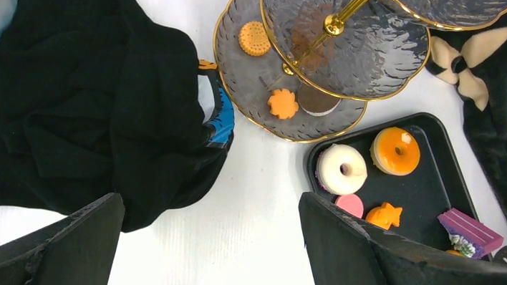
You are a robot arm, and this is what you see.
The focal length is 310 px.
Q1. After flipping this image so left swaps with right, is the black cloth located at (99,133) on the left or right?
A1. right

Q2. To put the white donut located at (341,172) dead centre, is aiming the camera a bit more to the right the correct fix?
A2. yes

